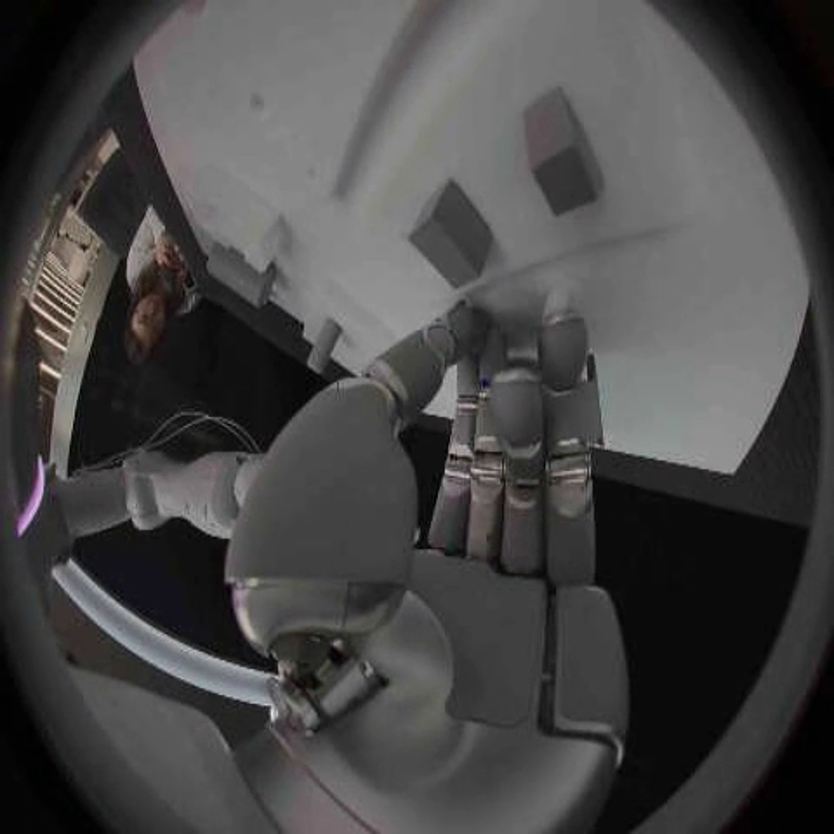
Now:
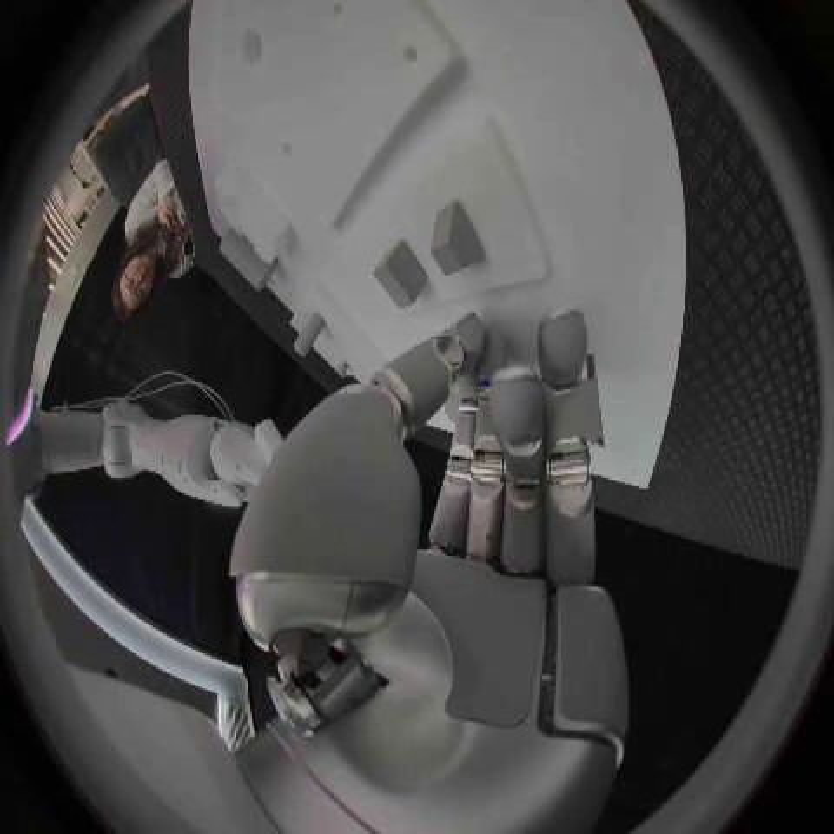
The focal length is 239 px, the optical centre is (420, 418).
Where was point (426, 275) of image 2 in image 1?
[489, 228]
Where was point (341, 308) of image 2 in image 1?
[359, 306]
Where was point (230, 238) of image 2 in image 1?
[216, 255]
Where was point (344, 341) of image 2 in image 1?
[368, 346]
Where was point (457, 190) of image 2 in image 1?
[553, 69]
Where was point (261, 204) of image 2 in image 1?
[242, 200]
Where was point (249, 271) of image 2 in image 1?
[244, 288]
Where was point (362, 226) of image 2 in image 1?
[378, 178]
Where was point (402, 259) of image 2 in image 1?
[454, 204]
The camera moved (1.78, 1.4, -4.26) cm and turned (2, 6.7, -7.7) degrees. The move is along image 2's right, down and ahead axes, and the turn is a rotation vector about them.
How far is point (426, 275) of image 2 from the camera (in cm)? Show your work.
Match in image 1: (489, 228)
Lens distortion: too large to triangulate
Depth ≈ 11.4 cm
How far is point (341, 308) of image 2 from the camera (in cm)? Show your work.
Match in image 1: (359, 306)
Lens distortion: too large to triangulate
Depth ≈ 20.9 cm
